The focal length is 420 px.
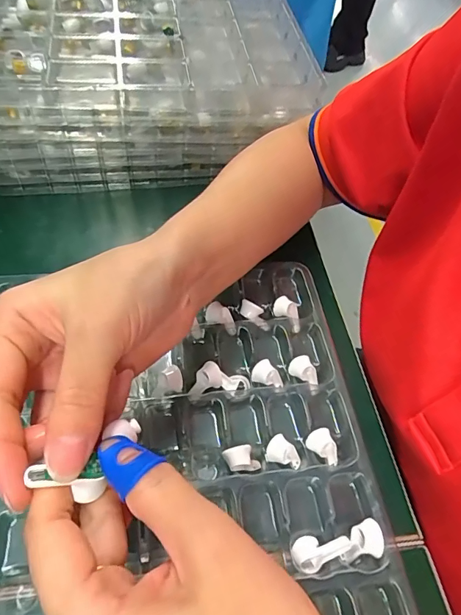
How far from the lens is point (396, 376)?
0.820 ft

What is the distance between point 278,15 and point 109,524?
1.617 ft

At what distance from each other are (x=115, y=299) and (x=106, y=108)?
0.242 metres

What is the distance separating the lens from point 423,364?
0.234 meters

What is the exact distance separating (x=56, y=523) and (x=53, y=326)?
0.239ft

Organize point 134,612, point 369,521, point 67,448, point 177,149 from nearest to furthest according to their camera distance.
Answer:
point 134,612
point 67,448
point 369,521
point 177,149

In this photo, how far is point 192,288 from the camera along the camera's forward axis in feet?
0.696

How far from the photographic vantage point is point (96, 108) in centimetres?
33.9

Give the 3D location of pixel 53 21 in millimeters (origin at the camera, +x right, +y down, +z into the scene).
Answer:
(-169, -272, 387)

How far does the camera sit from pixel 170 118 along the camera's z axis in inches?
14.02

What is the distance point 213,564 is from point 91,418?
6.3cm

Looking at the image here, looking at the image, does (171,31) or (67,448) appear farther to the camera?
(171,31)

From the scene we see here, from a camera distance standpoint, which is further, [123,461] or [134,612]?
[123,461]

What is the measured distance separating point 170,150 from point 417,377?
0.904ft

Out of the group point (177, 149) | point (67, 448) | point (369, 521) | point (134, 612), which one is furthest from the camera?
point (177, 149)

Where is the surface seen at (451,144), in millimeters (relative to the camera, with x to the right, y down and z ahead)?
(121, -90, 237)

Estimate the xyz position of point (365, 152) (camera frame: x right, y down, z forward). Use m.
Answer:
(0.087, -0.101, 0.276)

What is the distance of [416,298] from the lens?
242 mm

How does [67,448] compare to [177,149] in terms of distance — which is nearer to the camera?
[67,448]

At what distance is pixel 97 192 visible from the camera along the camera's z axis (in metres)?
0.395

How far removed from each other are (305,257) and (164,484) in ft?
0.793

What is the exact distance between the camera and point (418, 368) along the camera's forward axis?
236 millimetres

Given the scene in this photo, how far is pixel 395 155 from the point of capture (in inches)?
10.55
